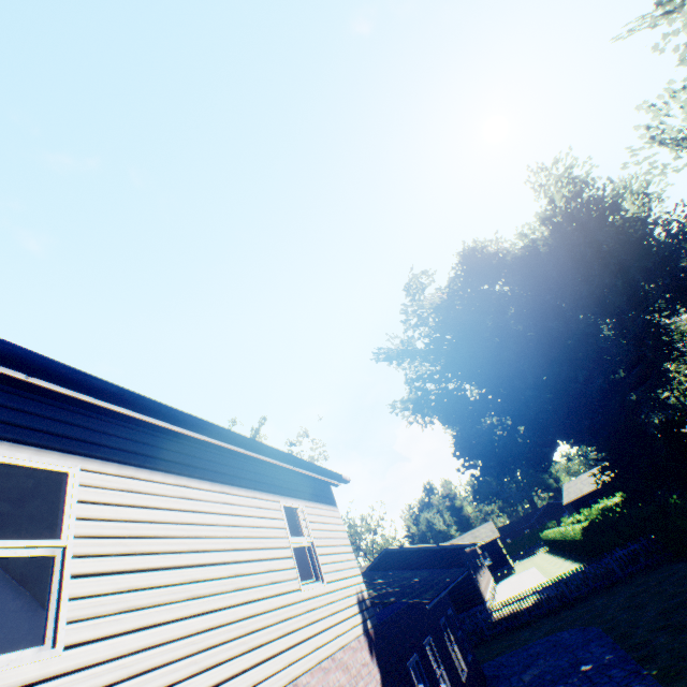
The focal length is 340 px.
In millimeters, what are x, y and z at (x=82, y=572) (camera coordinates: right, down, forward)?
(-2375, 2082, 3121)

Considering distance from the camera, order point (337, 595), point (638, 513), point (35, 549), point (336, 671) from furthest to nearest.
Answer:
point (638, 513)
point (337, 595)
point (336, 671)
point (35, 549)

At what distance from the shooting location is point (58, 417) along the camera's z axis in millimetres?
3686

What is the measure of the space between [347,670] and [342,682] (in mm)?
291

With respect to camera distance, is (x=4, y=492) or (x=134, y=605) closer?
(x=134, y=605)

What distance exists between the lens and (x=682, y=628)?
10.4 meters

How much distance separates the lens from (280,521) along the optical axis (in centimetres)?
648

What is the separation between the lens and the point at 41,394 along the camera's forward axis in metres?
3.61

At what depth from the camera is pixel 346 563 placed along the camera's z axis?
26.3 ft

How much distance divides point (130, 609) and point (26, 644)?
11.6 meters

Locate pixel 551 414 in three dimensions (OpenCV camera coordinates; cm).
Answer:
(1685, 579, 2786)

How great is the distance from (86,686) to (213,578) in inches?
67.7

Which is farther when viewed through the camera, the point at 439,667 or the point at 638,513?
the point at 638,513

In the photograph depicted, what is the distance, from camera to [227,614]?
169 inches

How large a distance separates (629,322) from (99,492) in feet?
115

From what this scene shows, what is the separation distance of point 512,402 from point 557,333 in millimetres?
7388

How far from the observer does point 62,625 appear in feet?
9.16

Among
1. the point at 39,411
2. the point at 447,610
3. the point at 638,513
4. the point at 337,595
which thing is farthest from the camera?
the point at 638,513

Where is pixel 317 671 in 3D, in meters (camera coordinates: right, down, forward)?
(-0.40, 4.97, 5.21)

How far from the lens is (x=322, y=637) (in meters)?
5.77

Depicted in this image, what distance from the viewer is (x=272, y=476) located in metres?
7.07

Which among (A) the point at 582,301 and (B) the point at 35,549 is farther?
(A) the point at 582,301

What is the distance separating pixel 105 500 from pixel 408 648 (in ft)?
28.9
